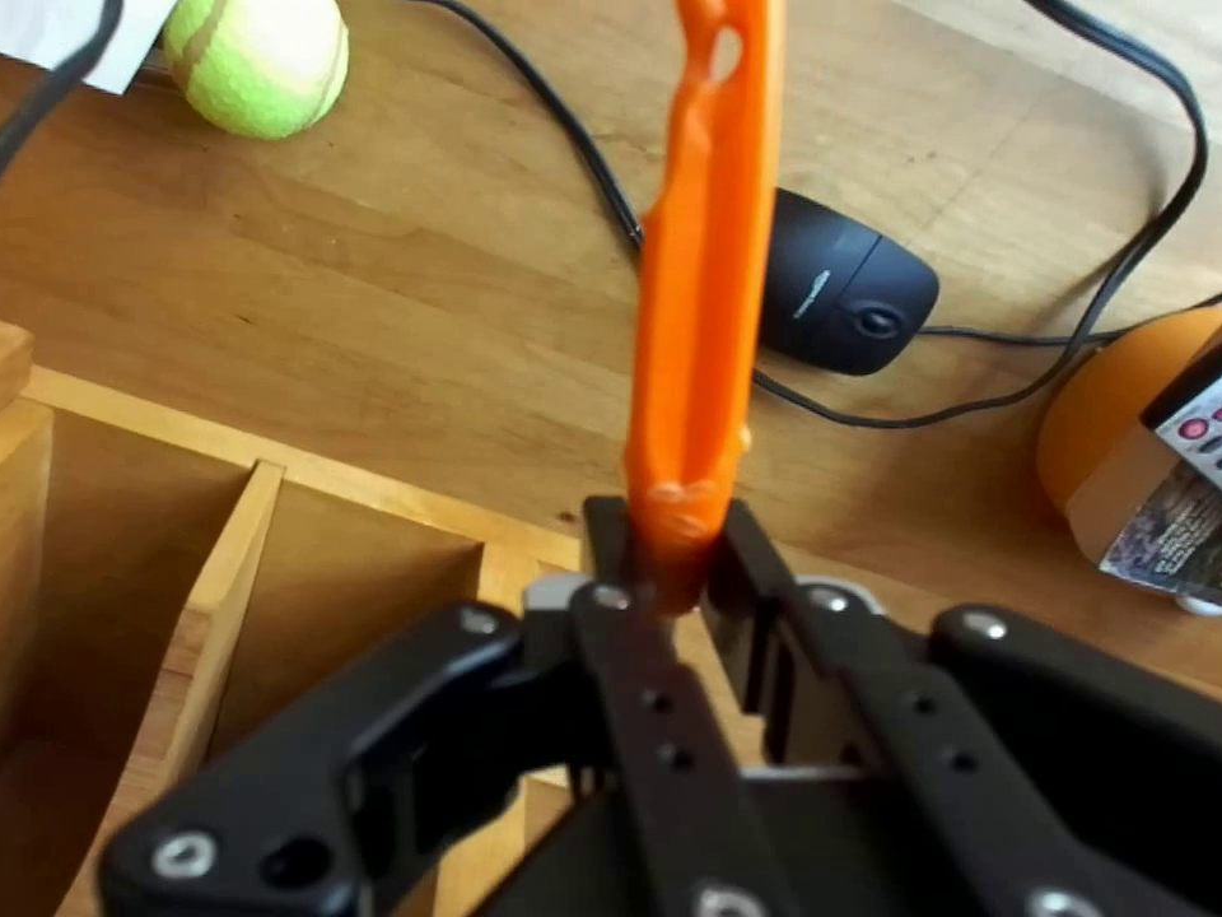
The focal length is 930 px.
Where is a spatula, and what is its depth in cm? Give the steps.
Pixel: (702, 320)
Edges: (640, 297), (759, 311)
Size in the image = √((759 − 640)² + (311 − 297)²) = 120 px
Actual size ≈ 1.7 cm
Distance = focal length × actual size / size in the image = 930 × 1.7 / 120 = 13.2 cm
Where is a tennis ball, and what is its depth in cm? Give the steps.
Pixel: (259, 64)
Edges: (172, 70), (348, 70)
Size in the image = 348 − 172 = 176 px
Actual size ≈ 6.0 cm
Distance = focal length × actual size / size in the image = 930 × 6.0 / 176 = 31.7 cm
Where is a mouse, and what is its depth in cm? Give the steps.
Pixel: (845, 285)
Edges: (808, 365), (865, 227)
Size in the image = √((865 − 808)² + (365 − 227)²) = 149 px
Actual size ≈ 6.0 cm
Distance = focal length × actual size / size in the image = 930 × 6.0 / 149 = 37.4 cm
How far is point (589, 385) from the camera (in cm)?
43.5
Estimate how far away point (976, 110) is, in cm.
36.4
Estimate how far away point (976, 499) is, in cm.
45.3
